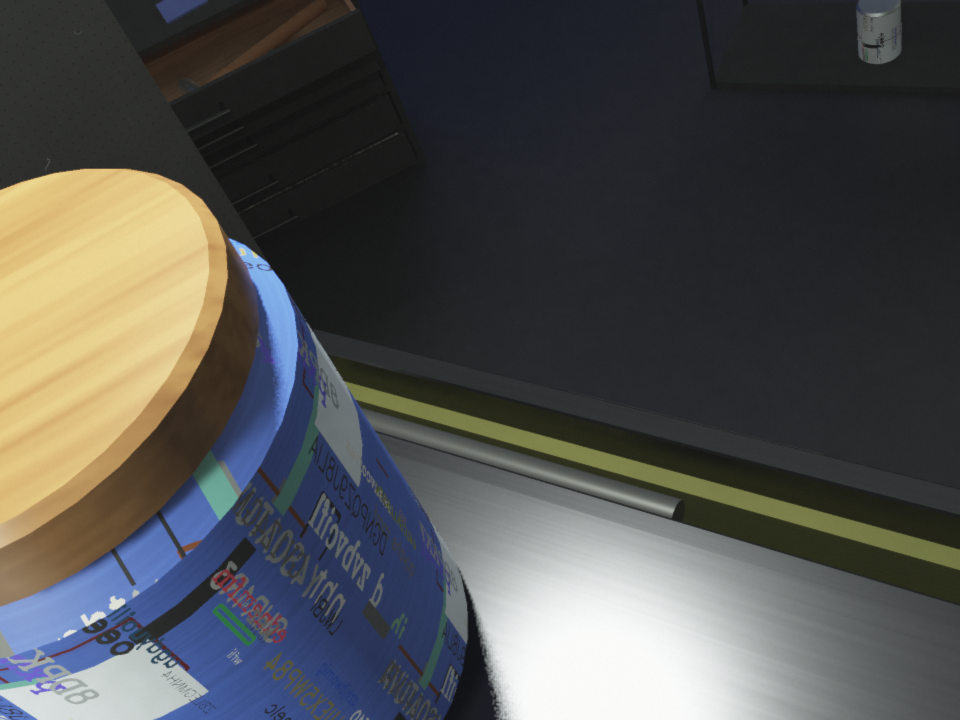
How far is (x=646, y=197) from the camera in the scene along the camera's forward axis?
200.6cm

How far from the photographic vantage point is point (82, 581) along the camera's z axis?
0.516 ft

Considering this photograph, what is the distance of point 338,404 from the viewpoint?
0.637 ft

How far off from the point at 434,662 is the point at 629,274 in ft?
5.606

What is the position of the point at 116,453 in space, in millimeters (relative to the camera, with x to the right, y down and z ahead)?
(-49, 13, 150)

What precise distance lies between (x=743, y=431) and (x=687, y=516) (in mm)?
1208

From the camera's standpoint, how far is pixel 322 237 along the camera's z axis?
220.0 cm

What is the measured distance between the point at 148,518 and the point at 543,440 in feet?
1.130

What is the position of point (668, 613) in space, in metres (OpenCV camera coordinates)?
(0.040, 0.054, 0.240)

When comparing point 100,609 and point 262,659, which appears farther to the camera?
point 262,659

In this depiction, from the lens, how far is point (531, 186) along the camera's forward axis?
211.5 cm

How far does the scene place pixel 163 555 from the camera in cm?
15.9

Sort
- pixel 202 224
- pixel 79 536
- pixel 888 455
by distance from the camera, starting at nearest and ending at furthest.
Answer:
pixel 79 536
pixel 202 224
pixel 888 455

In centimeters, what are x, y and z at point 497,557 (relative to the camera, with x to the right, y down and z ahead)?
(0.4, 4.6, 26.1)

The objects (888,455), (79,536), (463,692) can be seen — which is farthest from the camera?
(888,455)

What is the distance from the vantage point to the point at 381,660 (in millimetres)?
208

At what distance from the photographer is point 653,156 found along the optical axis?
6.786 feet

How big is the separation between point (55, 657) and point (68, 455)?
0.104 ft

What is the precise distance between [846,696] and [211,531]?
13.1 centimetres

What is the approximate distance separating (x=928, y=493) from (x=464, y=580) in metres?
0.216

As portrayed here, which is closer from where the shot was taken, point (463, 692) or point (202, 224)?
point (202, 224)

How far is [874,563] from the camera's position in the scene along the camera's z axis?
429mm

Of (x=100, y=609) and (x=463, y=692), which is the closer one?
(x=100, y=609)
